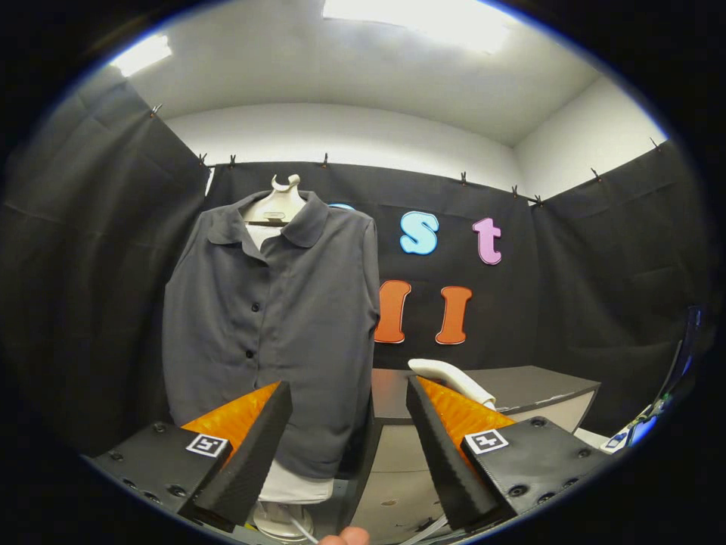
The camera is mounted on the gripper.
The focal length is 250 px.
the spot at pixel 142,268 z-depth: 741 millimeters
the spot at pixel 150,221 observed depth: 793 millimeters
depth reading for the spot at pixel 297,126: 2087 millimeters
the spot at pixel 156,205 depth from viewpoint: 830 millimeters
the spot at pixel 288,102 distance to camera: 2205 millimeters
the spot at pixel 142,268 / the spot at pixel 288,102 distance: 2760 millimeters
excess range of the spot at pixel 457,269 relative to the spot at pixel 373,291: 780 millimeters
